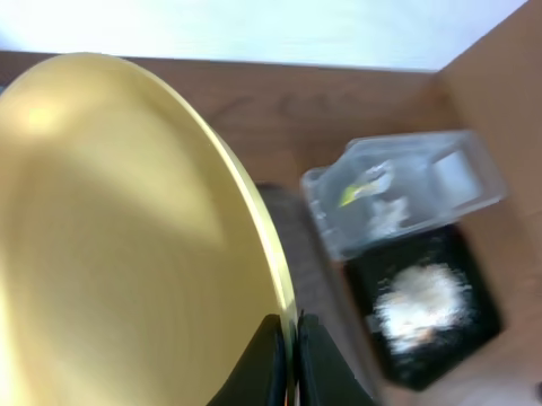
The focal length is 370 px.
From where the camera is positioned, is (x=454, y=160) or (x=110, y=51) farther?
(x=454, y=160)

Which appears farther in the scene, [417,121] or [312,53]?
[417,121]

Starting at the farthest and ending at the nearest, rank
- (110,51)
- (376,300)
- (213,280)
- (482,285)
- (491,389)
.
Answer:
(482,285) → (491,389) → (376,300) → (110,51) → (213,280)

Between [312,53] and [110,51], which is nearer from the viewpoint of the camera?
[110,51]

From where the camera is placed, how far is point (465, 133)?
0.619 meters

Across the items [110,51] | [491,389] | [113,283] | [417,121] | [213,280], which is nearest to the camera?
[213,280]

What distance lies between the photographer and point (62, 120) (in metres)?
0.150

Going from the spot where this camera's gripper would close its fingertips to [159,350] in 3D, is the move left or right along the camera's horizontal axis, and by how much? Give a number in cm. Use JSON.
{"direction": "left", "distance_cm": 4.6}

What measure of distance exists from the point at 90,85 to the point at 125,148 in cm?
2.5

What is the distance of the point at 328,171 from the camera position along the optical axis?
0.517m

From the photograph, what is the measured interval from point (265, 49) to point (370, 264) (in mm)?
363

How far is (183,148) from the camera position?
4.98 inches

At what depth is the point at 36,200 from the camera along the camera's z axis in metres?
0.166

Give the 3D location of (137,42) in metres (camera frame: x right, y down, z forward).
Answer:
(-0.164, -0.198, 0.456)

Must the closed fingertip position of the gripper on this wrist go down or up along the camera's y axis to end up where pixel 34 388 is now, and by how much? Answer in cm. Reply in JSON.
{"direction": "down", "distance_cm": 4.9}

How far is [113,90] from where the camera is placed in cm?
13.4

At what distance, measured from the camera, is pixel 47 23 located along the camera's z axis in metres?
0.388

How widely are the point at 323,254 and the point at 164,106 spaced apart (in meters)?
0.398

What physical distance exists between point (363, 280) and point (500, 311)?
0.972ft

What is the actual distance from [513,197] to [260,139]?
63.5cm

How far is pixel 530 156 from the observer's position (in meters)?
0.761

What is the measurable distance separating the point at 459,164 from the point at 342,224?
0.917 feet

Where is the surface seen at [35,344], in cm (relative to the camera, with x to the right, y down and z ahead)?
(-10.7, 6.4, 16.9)

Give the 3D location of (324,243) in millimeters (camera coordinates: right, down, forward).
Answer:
(74, 55, 501)

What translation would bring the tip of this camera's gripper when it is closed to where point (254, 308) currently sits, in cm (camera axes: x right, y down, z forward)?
(-0.8, -0.1, 1.9)

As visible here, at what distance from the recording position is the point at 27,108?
0.149 metres

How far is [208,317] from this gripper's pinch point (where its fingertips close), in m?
0.043
